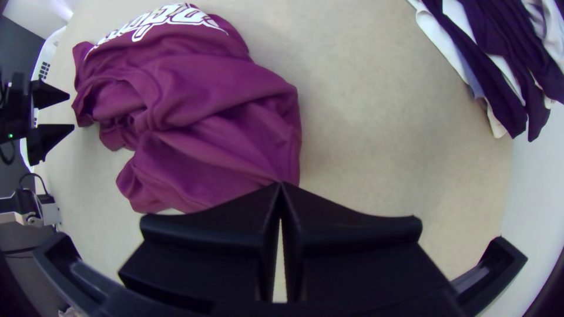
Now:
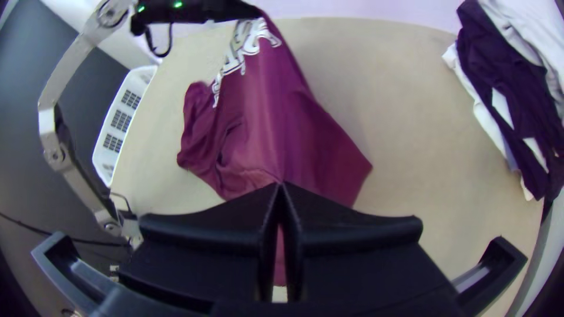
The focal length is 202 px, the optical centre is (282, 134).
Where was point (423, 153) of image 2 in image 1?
[347, 59]
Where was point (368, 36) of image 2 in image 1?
out of view
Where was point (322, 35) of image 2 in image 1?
out of view
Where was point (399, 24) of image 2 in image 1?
out of view
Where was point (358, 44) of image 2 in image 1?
out of view
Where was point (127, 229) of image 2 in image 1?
[47, 216]
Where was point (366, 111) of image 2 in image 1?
[264, 12]
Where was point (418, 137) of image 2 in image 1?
[338, 39]
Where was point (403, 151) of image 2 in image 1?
[316, 56]
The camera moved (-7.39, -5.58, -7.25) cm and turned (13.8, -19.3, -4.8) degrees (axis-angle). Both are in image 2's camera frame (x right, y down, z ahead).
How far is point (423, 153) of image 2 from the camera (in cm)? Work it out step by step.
In image 1: (347, 59)
Lens distortion: too large to triangulate
Estimated depth ≈ 25.4 cm
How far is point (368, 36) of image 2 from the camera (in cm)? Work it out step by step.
In image 1: out of view, so can't triangulate
Estimated depth ≈ 36.3 cm
